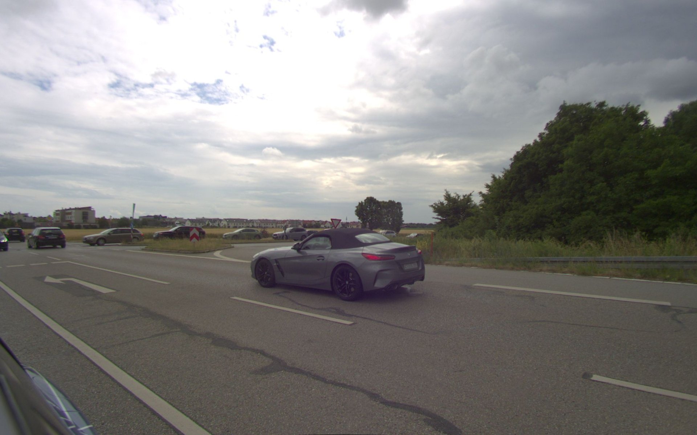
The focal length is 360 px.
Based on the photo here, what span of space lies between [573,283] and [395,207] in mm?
71366

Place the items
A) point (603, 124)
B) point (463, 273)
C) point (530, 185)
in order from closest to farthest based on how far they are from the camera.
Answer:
point (463, 273), point (603, 124), point (530, 185)

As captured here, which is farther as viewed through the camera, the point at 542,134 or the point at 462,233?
the point at 462,233

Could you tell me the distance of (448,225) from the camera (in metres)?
43.8

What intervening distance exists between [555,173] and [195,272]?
21908mm

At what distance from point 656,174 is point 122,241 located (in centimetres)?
3667

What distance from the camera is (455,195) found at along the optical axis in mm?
43652

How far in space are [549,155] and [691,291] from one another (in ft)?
58.5

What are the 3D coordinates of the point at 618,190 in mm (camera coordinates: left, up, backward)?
(-13232, 1232, -17413)

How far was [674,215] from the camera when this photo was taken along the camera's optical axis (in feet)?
55.1

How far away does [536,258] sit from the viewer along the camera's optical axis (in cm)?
1133

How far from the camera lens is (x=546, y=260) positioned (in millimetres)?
10999

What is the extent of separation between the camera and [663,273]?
8619 mm

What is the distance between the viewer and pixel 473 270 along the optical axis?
6.27 metres

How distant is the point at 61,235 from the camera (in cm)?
2623

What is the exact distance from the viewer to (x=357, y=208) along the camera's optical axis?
7511 centimetres

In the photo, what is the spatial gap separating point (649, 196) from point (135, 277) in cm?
2188

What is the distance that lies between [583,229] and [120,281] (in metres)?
19.8

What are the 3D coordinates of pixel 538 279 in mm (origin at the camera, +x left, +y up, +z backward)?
(-4763, -1489, -8804)

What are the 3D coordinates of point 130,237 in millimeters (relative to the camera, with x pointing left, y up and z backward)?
(17166, -1659, -29303)

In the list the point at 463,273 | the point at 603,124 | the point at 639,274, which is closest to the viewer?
the point at 463,273

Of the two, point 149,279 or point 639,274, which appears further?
point 149,279

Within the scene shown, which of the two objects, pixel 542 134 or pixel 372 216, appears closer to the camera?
pixel 542 134
